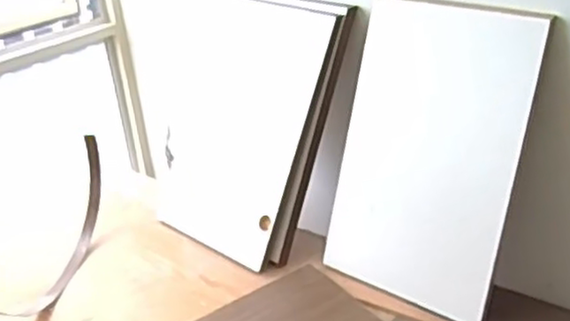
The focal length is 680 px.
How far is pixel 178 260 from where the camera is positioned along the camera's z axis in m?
1.48

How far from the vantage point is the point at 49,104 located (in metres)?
2.08

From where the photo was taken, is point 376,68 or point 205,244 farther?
point 205,244

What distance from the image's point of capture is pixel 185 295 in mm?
1366

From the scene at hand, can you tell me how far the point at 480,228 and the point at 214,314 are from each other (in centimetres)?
51.9

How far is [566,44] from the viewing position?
3.670 ft

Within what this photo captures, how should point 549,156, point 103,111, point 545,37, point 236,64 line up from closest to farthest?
1. point 545,37
2. point 549,156
3. point 236,64
4. point 103,111

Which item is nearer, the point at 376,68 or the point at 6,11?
the point at 376,68

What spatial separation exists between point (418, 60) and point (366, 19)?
0.516 feet

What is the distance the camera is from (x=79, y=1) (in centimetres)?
204.8

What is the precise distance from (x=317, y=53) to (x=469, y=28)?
0.33 meters

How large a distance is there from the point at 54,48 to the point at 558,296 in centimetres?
153.7

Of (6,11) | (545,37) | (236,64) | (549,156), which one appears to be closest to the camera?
(545,37)

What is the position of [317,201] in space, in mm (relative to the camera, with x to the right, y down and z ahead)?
(70, 86, 1451)

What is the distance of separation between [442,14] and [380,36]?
0.449 ft

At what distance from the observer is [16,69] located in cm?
199.6

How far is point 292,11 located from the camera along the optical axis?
1.46 m

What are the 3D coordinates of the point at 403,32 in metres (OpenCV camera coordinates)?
(0.224, -0.243, 1.282)

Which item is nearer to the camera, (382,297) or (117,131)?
(382,297)

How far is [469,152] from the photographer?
3.945 feet

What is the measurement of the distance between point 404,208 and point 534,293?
0.31 meters

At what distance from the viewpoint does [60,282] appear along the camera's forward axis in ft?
4.73

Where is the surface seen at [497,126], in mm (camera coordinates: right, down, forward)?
(362, -57, 1155)
